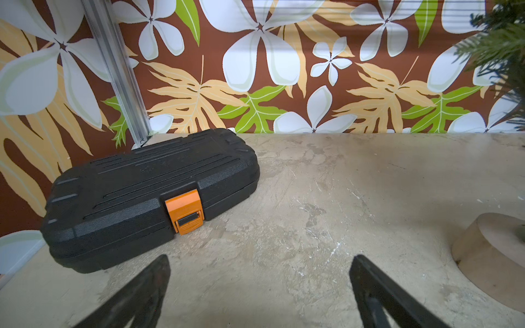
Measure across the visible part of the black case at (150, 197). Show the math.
Physical size: about 13.9 cm
Edge pixels: (130, 151), (169, 241)
Size in the image = sqrt((169 - 130)^2 + (241 - 151)^2) = 98 px
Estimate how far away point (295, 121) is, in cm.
51.1
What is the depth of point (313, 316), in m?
0.17
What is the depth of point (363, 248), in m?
0.23
